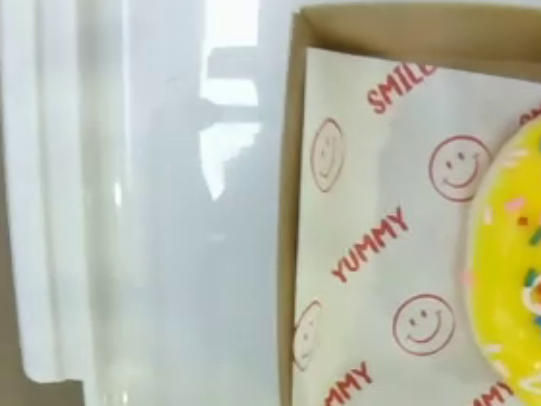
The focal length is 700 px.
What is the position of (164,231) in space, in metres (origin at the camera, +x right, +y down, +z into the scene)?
(-0.028, 0.008, 0.188)

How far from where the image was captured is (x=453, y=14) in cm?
15.3

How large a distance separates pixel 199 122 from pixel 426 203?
64 millimetres

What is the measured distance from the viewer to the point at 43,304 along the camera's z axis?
0.566 feet

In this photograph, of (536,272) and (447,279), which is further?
(447,279)

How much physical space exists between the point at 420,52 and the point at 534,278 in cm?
6.3

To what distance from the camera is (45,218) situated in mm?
170

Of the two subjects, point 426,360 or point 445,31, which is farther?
point 426,360

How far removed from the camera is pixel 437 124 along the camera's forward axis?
182 millimetres

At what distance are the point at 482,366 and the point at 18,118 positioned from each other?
14.5 centimetres

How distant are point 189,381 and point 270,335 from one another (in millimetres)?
27

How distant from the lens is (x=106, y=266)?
18.2 centimetres

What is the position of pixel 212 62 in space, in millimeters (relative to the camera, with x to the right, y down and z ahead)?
(-14, -36, 178)

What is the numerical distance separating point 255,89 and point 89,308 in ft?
0.232

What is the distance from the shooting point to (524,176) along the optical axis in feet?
0.522

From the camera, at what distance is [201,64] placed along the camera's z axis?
178 millimetres

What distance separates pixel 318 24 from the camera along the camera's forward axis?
0.518 ft

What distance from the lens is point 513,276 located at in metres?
0.161

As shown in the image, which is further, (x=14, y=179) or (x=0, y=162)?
(x=0, y=162)

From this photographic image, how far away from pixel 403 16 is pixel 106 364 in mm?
118

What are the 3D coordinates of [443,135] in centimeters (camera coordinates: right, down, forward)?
(4.6, -1.8, 18.3)
